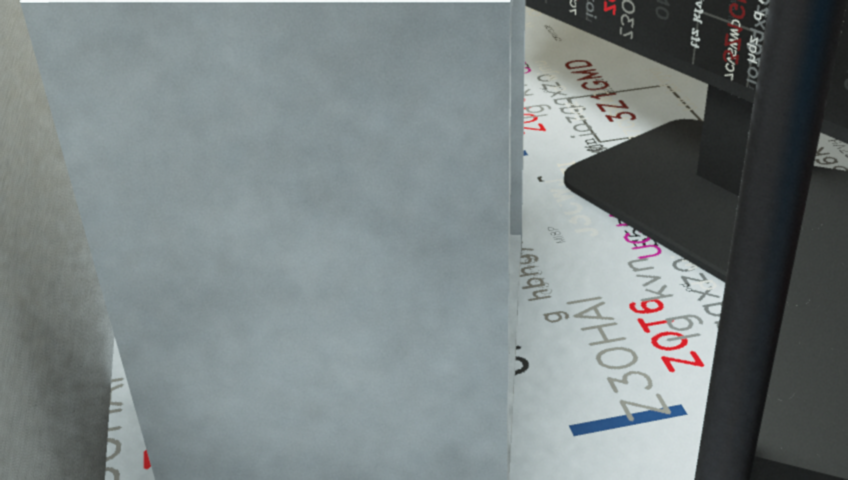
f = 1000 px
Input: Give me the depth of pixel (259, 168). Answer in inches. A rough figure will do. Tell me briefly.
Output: About 17in from the camera.
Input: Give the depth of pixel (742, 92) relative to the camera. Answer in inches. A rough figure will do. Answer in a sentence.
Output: The depth is 30in.
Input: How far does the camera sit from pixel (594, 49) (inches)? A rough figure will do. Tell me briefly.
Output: Looks like 43in.
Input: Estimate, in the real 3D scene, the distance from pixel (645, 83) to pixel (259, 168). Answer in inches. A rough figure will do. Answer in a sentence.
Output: They're about 26in apart.
